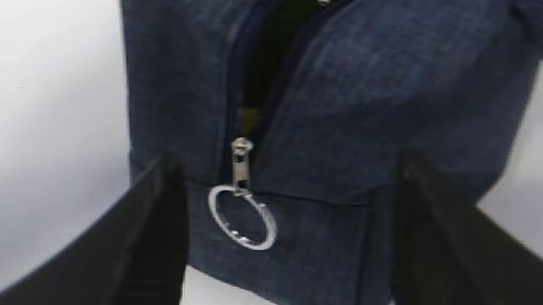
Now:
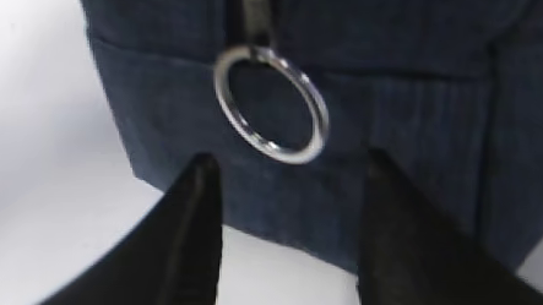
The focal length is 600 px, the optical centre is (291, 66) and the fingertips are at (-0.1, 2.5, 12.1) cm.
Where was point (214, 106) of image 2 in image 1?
[206, 208]
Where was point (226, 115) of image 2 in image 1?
[213, 215]
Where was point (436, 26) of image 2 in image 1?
[338, 184]
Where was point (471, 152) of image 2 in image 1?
[357, 242]
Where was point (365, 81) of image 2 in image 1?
[299, 202]
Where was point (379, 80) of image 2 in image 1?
[307, 202]
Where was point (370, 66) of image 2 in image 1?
[302, 197]
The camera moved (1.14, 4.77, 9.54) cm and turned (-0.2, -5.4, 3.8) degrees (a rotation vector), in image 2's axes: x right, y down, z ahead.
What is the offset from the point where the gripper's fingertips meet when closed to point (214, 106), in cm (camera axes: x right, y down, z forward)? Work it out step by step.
Match in image 1: (206, 208)
Lens distortion: small
Without the rotation = (206, 208) rotated by (0.2, 5.4, -3.8) degrees = (273, 208)
Parallax in y = 208 − 106 = 102 px
Pixels from centre = 208 − 66 = 142 px
Depth = (focal length × move down − pixels from centre × move ahead) / parallax = (600 × 4.77 − 142 × 9.54) / 102 = (2862 − 1354.68) / 102 = 1507.32 / 102 = 14.8 cm
Right of the camera = (x − centre x) × depth / focal length = (214 − 291) × 14.8 / 600 = -1.9 cm
Down from the camera = (y − centre y) × depth / focal length = (106 − 66) × 14.8 / 600 = 1.0 cm
Offset = (right, down, depth) − fingertips = (-1.9, 1.0, 14.8) − (-0.1, 2.5, 12.1) = (-1.8, -1.5, 2.7) cm
Between the fingers? no
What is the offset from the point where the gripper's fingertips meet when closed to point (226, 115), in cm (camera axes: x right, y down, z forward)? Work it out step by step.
Match in image 1: (213, 215)
Lens distortion: small
Without the rotation = (213, 215) rotated by (0.2, 5.4, -3.8) degrees = (280, 215)
Parallax in y = 215 − 115 = 100 px
Pixels from centre = 215 − 66 = 149 px
Depth = (focal length × move down − pixels from centre × move ahead) / parallax = (600 × 4.77 − 149 × 9.54) / 100 = (2862 − 1421.46) / 100 = 1440.54 / 100 = 14.4 cm
Right of the camera = (x − centre x) × depth / focal length = (226 − 291) × 14.4 / 600 = -1.6 cm
Down from the camera = (y − centre y) × depth / focal length = (115 − 66) × 14.4 / 600 = 1.2 cm
Offset = (right, down, depth) − fingertips = (-1.6, 1.2, 14.4) − (-0.1, 2.5, 12.1) = (-1.5, -1.3, 2.3) cm
Between the fingers? no
